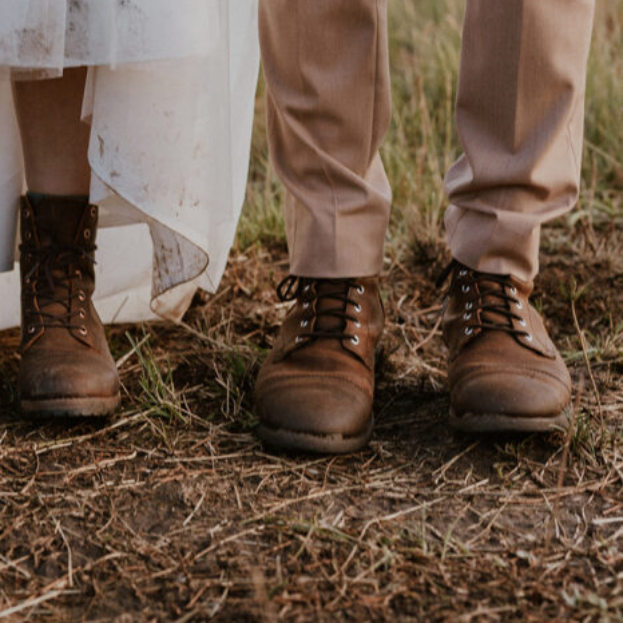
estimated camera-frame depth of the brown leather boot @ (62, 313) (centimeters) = 181.8
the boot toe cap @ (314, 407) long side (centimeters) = 10.8
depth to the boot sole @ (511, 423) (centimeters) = 168.4
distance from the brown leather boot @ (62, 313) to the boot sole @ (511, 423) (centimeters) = 44.3
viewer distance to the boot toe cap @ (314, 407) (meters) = 1.714
